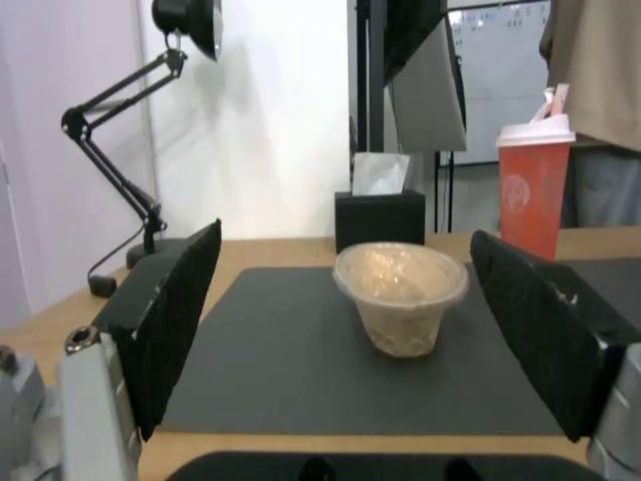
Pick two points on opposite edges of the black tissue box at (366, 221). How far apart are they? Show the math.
True span ≈ 19.6 cm
Edge pixels: (335, 222), (425, 220)
Span in pixels = √((425 − 335)² + (222 − 220)²) = 90 px
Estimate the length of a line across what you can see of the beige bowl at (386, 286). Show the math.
True span ≈ 14.1 cm
Edge pixels: (338, 257), (441, 319)
Span in pixels = √((441 − 338)² + (319 − 257)²) = 120 px
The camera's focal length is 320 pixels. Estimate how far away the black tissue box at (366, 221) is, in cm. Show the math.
Distance = focal length × true span / span in pixels = 320 × 19.6 / 90 = 69.7 cm
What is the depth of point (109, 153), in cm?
85.8
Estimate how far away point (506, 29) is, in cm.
236.3
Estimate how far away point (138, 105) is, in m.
0.84
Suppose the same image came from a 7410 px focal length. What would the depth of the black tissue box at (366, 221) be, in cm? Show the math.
Distance = focal length × true span / span in pixels = 7410 × 19.6 / 90 = 1613.7 cm
